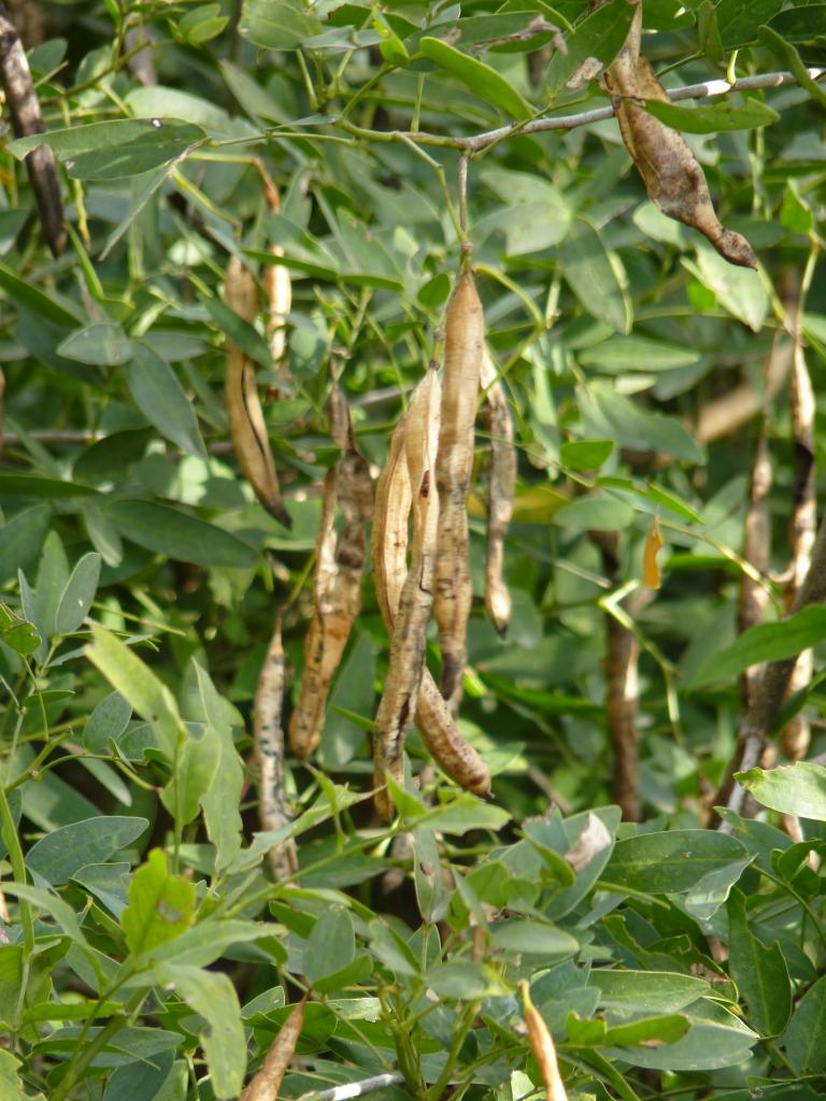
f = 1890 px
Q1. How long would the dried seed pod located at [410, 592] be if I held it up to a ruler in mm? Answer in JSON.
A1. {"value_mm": 114}

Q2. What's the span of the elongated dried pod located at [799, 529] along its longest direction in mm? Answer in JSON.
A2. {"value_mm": 155}

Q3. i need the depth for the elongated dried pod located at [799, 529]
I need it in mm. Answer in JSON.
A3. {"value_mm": 643}

